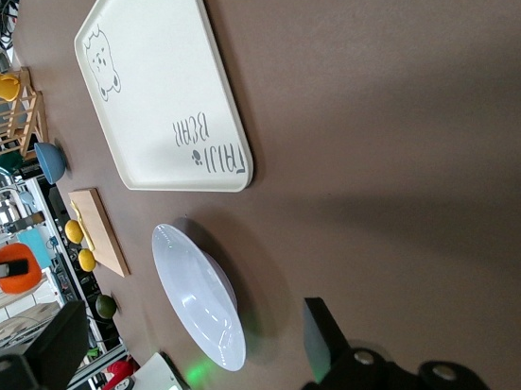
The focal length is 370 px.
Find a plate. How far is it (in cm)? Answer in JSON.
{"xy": [197, 294], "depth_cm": 55.8}
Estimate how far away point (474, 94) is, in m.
0.180
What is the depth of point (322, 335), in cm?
11.8
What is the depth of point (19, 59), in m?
1.125
